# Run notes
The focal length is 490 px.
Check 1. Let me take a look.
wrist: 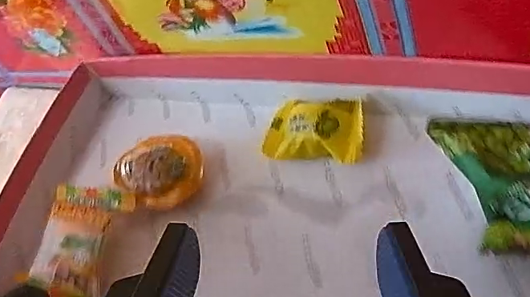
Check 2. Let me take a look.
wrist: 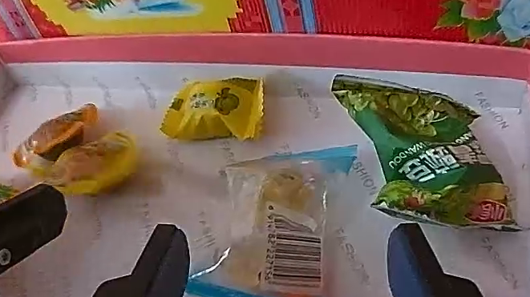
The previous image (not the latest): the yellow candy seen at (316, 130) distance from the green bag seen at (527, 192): 90 millimeters
